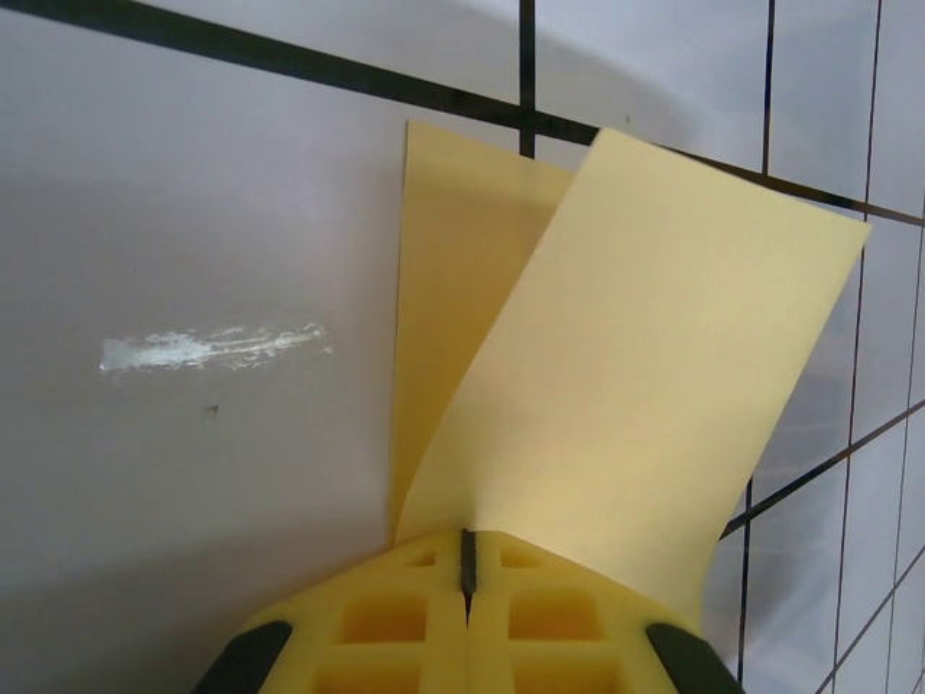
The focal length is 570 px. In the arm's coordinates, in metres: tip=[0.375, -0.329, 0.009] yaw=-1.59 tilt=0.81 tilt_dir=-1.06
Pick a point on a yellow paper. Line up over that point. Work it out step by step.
Yellow paper: pixel (609, 420)
Spot straight below the gripper: (456, 553)
Offset right in the picture: about 0.039 m
Offset up in the picture: about 0.018 m
Picture right, in the arm's axes = (cos(yaw), sin(yaw)) = (cos(-1.59), sin(-1.59)) = (-0.019, -1.000)
Picture up, in the arm's axes = (-sin(yaw), cos(yaw)) = (1.000, -0.019)
Move = offset right * picture right + offset up * picture up = 0.039 * (-0.019, -1.000) + 0.018 * (1.000, -0.019) = (0.017, -0.039) m
New position = tip + move = (0.375, -0.329) + (0.017, -0.039) = (0.392, -0.368) m
Length of the move = sqrt(0.017^2 + (-0.039)^2) = 0.043 m
Lined up already (within 0.02 m)? 0.043 >= 0.02, so no
